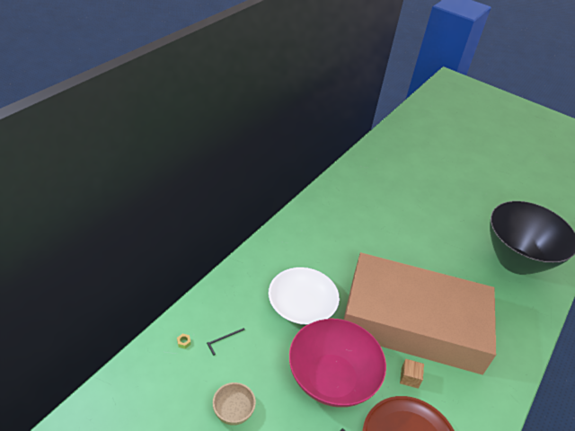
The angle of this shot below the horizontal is 43°.
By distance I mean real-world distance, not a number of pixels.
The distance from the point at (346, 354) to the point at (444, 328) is 0.158 metres.
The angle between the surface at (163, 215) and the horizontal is 90°.
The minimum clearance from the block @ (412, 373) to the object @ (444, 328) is 0.028 metres.
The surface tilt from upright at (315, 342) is 44°.
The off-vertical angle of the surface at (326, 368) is 90°.
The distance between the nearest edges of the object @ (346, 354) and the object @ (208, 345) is 0.094 metres.
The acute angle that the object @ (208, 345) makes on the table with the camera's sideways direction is 30°.
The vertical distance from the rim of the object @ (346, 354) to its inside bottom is 0.046 metres.
